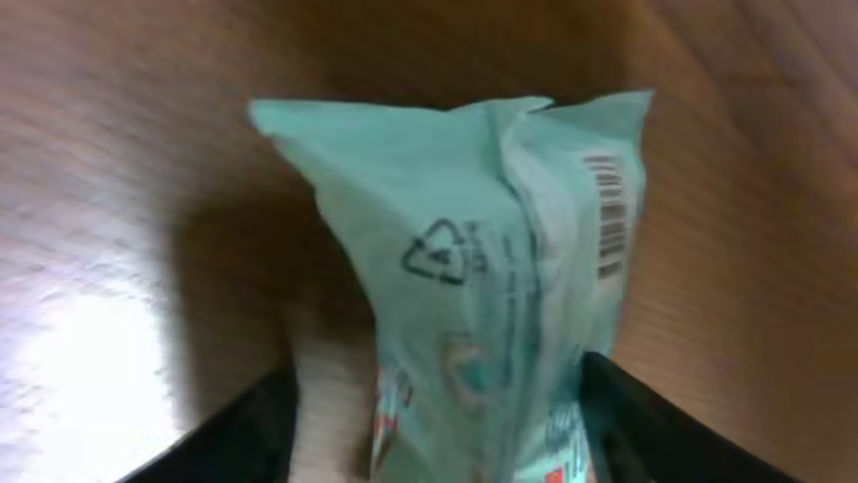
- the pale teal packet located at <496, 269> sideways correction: right 12 millimeters
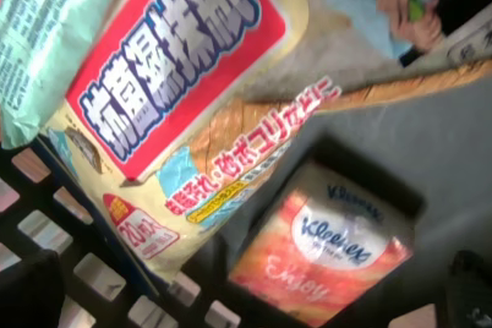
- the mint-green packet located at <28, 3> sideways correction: left 60 millimeters
